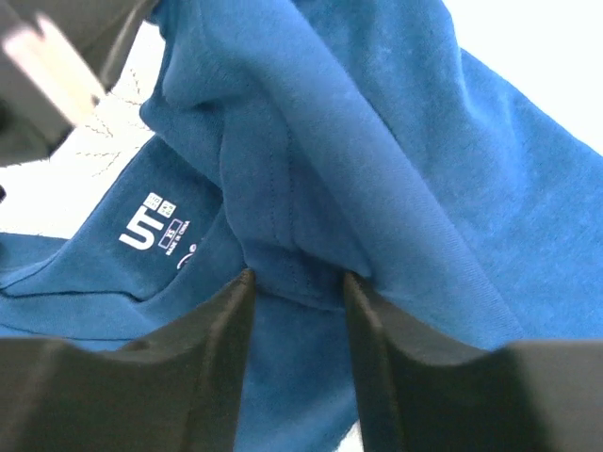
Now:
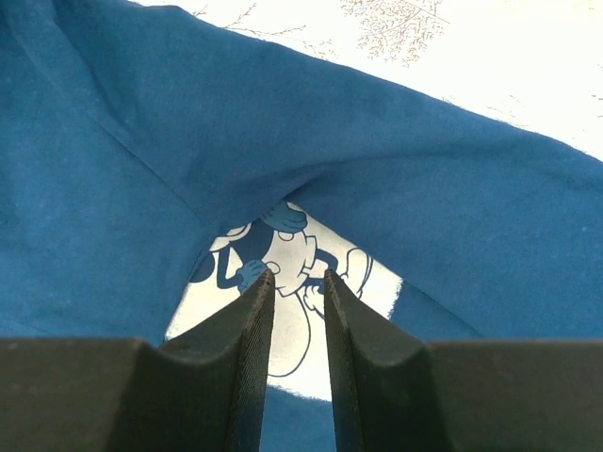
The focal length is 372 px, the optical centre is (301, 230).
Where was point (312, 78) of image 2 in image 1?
out of view
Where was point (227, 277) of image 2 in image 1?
out of view
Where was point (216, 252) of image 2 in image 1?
out of view
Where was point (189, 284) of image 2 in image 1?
out of view
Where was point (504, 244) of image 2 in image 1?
out of view
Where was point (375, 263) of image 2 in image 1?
out of view
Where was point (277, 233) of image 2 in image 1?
out of view
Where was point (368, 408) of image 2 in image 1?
on the gripper
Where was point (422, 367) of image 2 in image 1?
on the gripper
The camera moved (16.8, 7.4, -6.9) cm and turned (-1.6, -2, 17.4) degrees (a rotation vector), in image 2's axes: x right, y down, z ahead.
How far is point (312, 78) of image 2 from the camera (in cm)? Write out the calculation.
Match in image 1: out of view, so can't triangulate
Estimated depth: about 20.1 cm
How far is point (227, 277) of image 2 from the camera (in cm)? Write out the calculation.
Match in image 1: out of view, so can't triangulate
Estimated depth: about 22.1 cm
